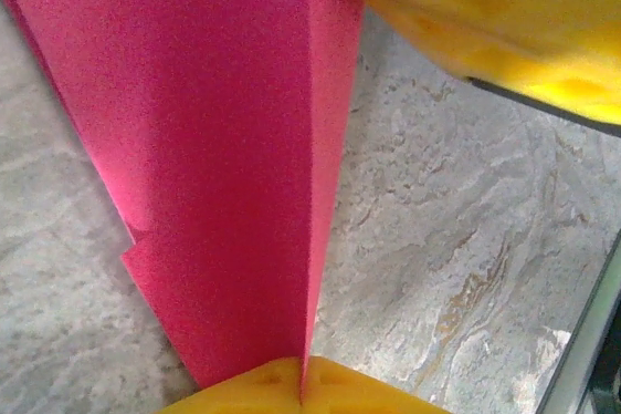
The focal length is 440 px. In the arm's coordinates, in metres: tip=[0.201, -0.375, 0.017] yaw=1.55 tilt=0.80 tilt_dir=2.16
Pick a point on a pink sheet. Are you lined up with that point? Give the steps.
Pink sheet: pixel (220, 174)
Where the gripper would land if it went straight down: (287, 378)
Error right in the image ≈ -0.021 m
Error up in the image ≈ 0.044 m
Image right, in the arm's axes = (cos(yaw), sin(yaw)) = (cos(1.55), sin(1.55)) = (0.021, 1.000)
Image up, in the arm's axes = (-sin(yaw), cos(yaw)) = (-1.000, 0.021)
Move = error right * image right + error up * image up = -0.021 * (0.021, 1.000) + 0.044 * (-1.000, 0.021) = (-0.044, -0.020) m
New position = tip + move = (0.201, -0.375) + (-0.044, -0.020) = (0.157, -0.395) m
Distance to move = sqrt((-0.044)^2 + (-0.020)^2) = 0.048 m
Lined up (within 0.02 m)? 0.048 >= 0.02, so no
